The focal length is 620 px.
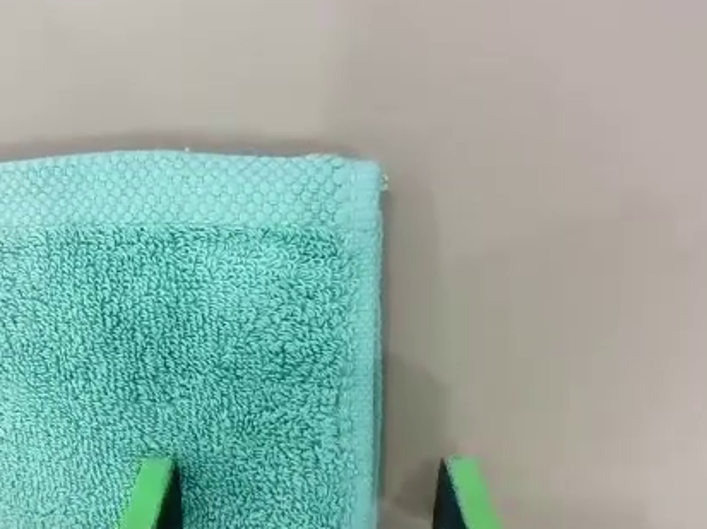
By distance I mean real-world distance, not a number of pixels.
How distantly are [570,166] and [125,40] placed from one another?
105mm

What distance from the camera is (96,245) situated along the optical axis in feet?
0.43

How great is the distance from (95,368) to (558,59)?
5.07 inches

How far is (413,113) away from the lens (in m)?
0.13

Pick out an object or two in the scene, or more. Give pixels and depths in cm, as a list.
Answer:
- green towel (88, 339): 13.5 cm

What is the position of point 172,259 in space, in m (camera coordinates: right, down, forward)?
(-0.039, -0.001, 0.131)

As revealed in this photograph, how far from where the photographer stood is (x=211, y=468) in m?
0.14

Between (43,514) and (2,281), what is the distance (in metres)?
0.07

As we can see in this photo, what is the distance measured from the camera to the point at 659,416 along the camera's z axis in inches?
5.73

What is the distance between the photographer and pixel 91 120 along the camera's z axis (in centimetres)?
13.4

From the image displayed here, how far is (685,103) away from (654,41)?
0.053ft

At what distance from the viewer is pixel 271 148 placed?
13.5 cm

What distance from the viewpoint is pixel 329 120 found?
5.27 inches

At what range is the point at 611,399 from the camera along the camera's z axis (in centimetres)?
14.5

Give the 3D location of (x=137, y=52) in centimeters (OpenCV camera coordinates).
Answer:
(-4.8, -5.0, 13.1)
